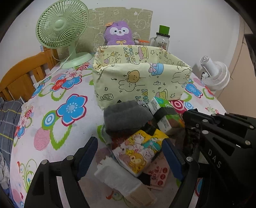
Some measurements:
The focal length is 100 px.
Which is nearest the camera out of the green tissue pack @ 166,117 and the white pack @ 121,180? The white pack
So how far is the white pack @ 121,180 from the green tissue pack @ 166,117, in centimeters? Roughly 11.9 centimeters
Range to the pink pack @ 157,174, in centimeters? Roughly 12.3 centimeters
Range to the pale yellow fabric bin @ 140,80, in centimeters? Roughly 15.8 centimeters
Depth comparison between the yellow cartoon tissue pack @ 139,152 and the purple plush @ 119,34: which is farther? The purple plush
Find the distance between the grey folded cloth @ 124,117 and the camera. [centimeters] Roughly 16.0 centimeters
